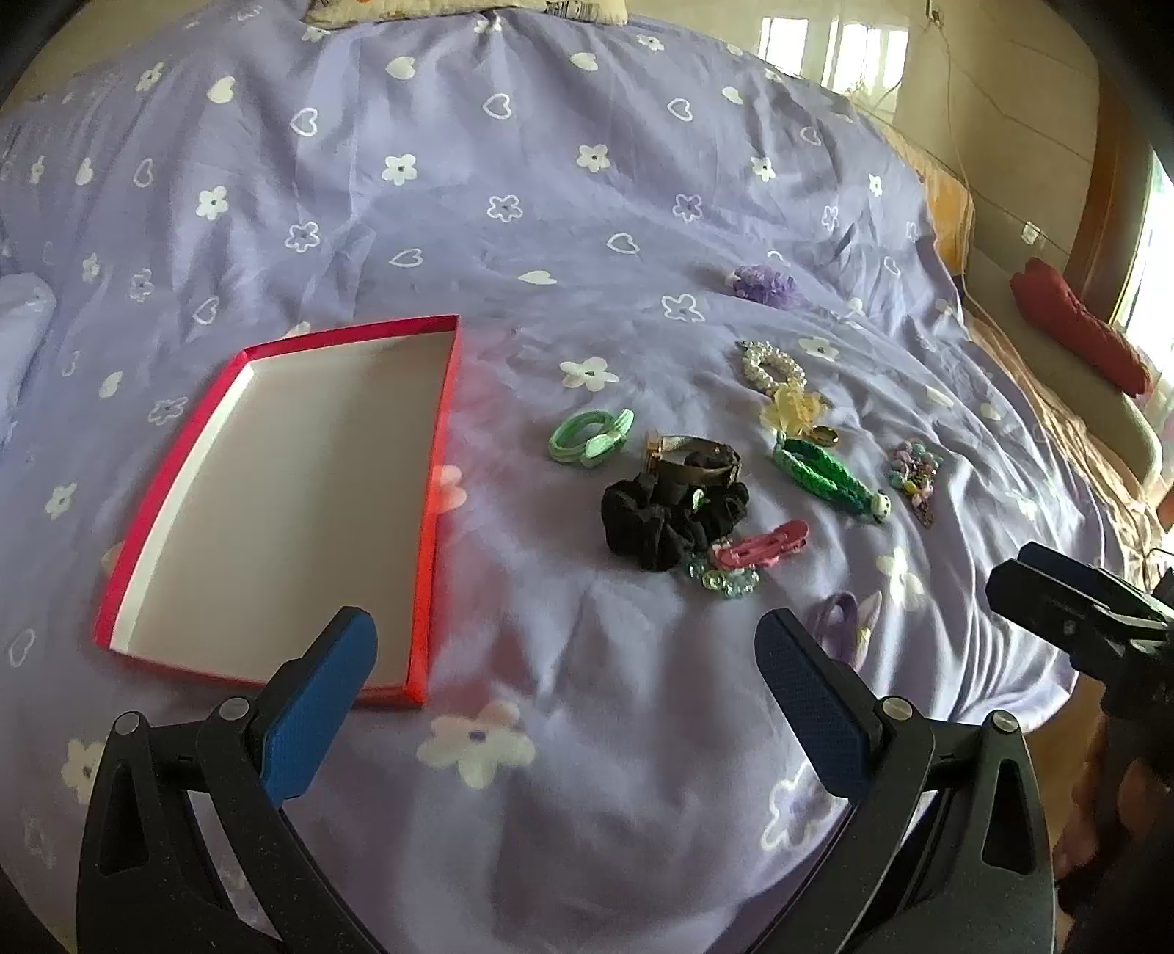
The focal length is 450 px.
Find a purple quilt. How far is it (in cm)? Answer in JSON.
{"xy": [601, 780], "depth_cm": 13.6}
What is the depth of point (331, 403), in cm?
30.4
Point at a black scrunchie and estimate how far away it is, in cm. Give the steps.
Pixel: (654, 525)
Opposite edges: (601, 516), (732, 530)
Size in pixels = √((732 - 601)² + (530 - 516)²) = 132 px
Physical size ≈ 6.9 cm
Distance = focal length · physical size / size in pixels = 450 · 6.9 / 132 = 23.5 cm
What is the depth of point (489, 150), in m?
0.45
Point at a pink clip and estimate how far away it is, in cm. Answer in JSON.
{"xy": [760, 551], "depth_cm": 21.8}
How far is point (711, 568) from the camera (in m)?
0.22
